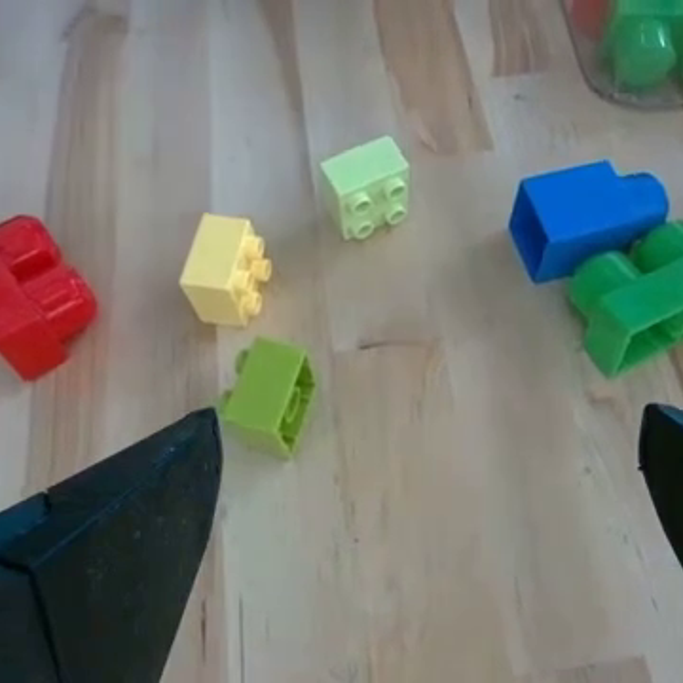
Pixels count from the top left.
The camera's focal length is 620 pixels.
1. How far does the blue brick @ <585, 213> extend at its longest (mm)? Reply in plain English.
Around 62 millimetres long.
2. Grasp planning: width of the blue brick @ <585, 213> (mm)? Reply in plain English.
That'd be about 36 millimetres.
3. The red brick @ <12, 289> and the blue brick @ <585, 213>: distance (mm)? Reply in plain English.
218 millimetres
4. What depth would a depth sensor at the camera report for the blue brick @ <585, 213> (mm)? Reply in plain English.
Somewhere near 238 millimetres.
